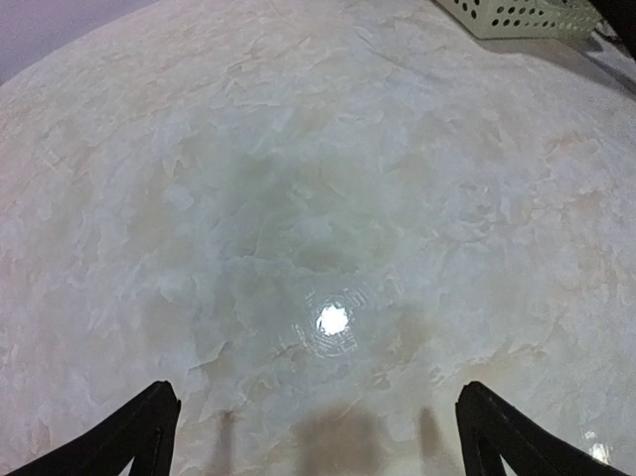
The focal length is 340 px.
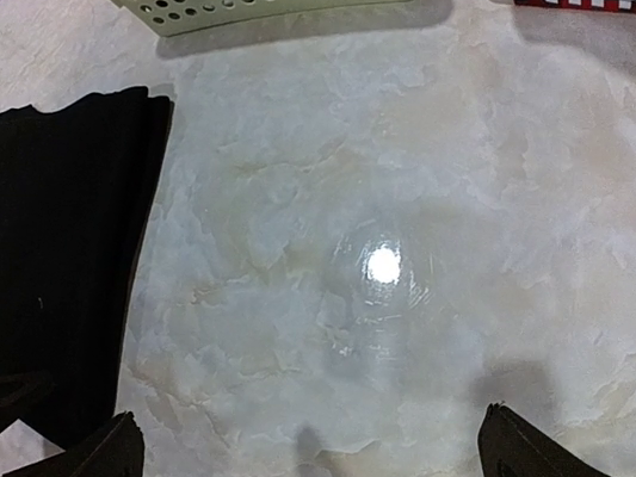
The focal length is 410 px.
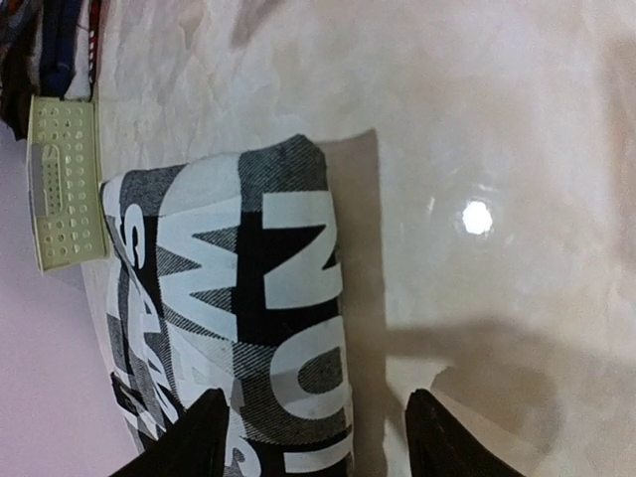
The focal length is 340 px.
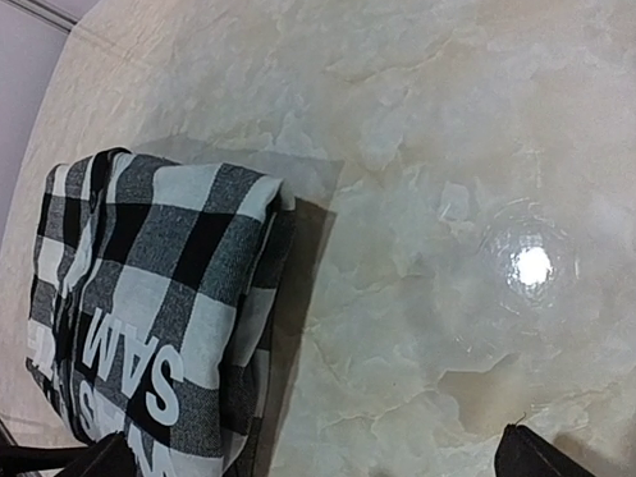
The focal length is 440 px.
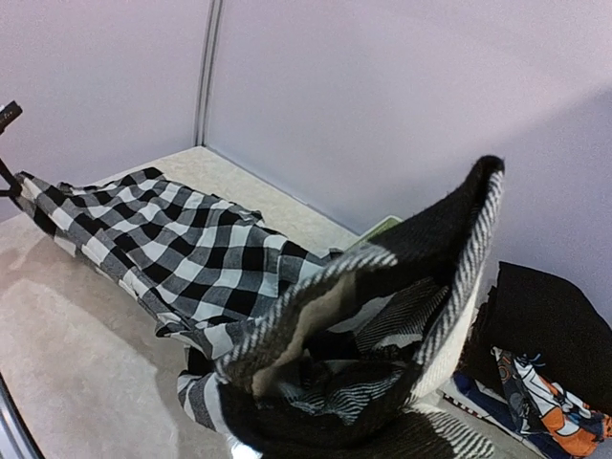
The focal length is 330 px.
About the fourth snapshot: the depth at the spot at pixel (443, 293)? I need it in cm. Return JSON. {"answer_cm": 16.6}
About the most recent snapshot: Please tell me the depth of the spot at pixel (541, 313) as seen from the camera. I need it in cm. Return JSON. {"answer_cm": 36.7}
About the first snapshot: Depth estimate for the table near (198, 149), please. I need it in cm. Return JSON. {"answer_cm": 22.0}
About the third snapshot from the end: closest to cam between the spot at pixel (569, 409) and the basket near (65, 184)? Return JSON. {"answer": "spot at pixel (569, 409)"}
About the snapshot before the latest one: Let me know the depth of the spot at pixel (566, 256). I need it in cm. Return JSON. {"answer_cm": 14.0}
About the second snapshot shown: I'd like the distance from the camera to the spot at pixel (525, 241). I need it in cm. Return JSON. {"answer_cm": 17.0}
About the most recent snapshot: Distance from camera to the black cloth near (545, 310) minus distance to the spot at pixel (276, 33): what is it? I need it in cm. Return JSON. {"answer_cm": -29.1}
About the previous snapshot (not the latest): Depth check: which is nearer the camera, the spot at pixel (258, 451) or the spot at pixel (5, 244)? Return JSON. {"answer": "spot at pixel (258, 451)"}
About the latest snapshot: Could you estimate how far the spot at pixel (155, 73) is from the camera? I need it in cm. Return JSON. {"answer_cm": 70.2}
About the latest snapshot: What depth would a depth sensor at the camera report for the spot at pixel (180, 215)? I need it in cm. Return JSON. {"answer_cm": 62.2}
